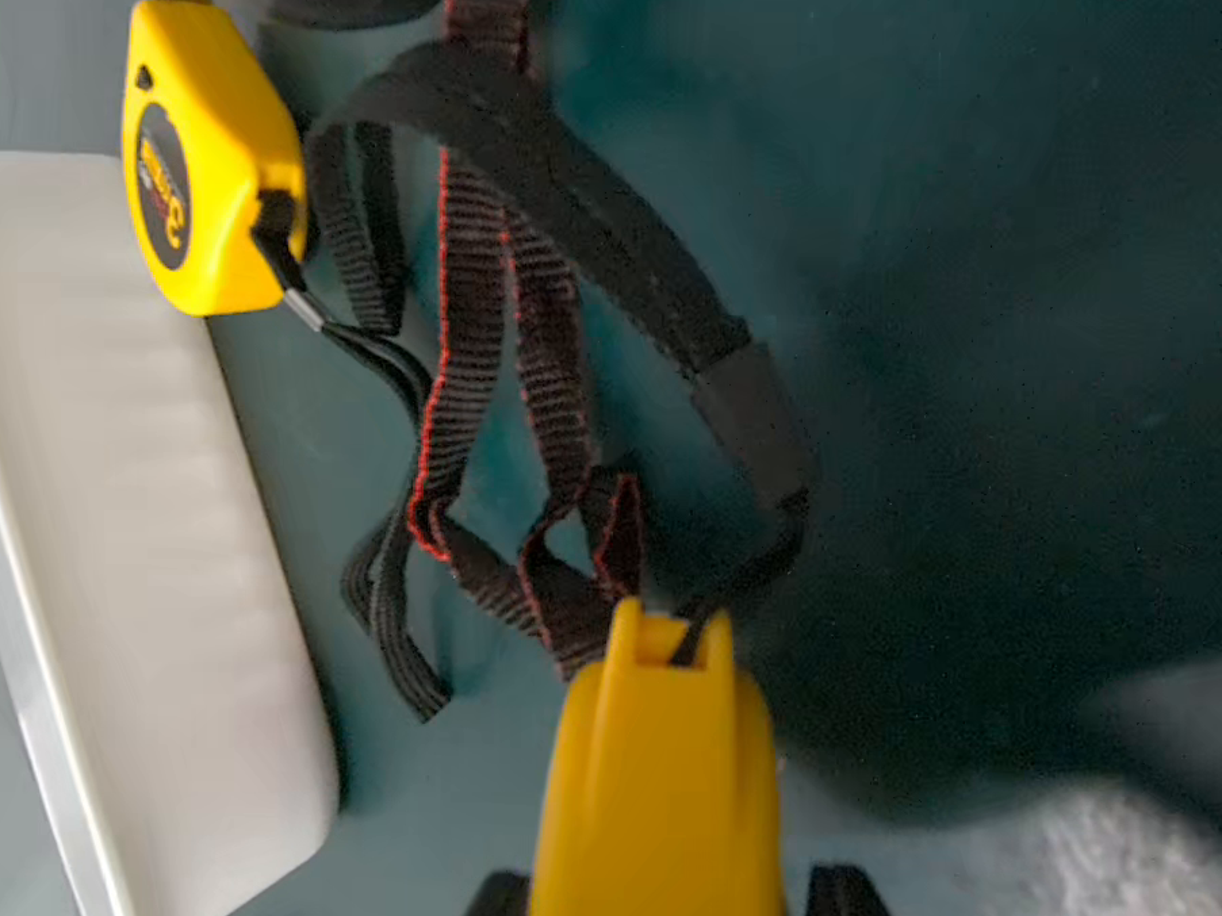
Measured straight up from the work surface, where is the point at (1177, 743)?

The point at (1177, 743) is 0.0 in above the work surface.

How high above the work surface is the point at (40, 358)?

The point at (40, 358) is 1.9 in above the work surface.

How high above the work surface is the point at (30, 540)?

Measured up from the work surface, the point at (30, 540) is at 2.4 in.

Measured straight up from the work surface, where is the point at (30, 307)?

Measured up from the work surface, the point at (30, 307) is at 1.9 in.

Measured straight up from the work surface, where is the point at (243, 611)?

The point at (243, 611) is 0.6 in above the work surface.

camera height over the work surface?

The camera is 3.6 in above the work surface.

